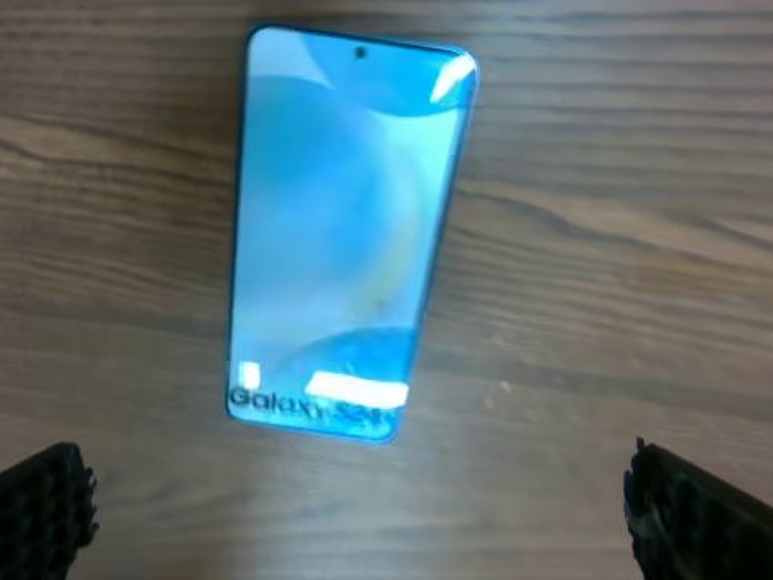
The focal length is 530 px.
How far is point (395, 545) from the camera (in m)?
0.263
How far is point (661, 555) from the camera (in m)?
0.085
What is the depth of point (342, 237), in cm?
18.7
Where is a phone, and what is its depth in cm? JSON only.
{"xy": [358, 102], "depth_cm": 16.8}
